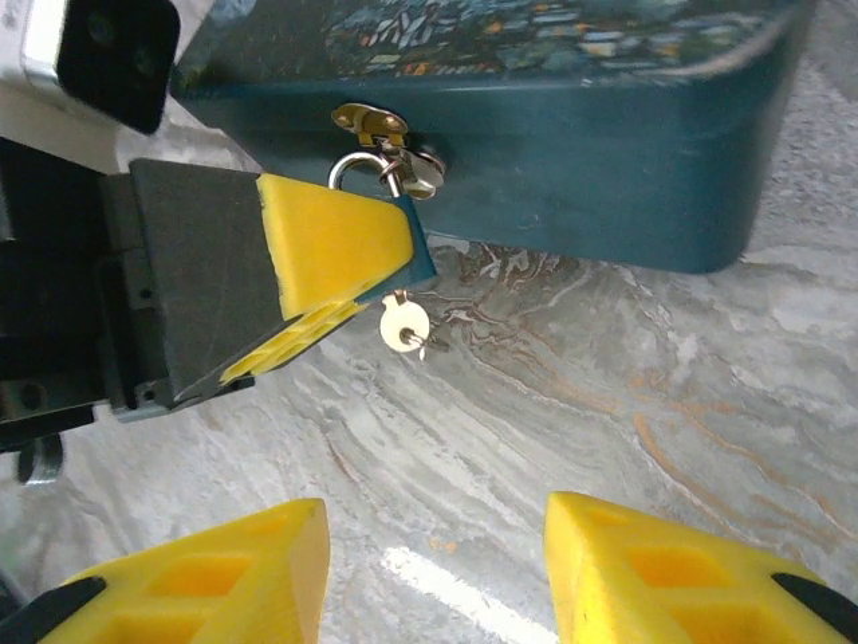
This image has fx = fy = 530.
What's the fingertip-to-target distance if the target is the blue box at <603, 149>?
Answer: 8.3 centimetres
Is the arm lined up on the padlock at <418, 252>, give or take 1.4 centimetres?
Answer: no
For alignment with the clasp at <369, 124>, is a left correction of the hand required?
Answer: yes
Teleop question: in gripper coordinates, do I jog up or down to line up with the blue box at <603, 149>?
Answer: up
